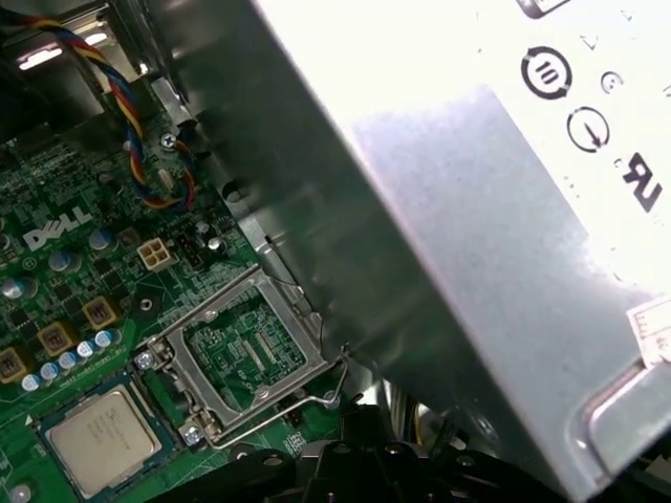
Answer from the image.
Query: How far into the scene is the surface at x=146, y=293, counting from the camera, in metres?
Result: about 0.172 metres
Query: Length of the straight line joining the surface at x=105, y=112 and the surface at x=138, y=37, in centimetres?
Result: about 3.5 centimetres
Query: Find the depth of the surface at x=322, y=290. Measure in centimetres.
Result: about 12.6 centimetres
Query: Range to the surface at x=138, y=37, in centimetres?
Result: about 16.0 centimetres
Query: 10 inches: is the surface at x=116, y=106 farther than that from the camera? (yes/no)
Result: no
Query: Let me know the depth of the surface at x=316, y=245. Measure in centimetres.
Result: about 9.4 centimetres
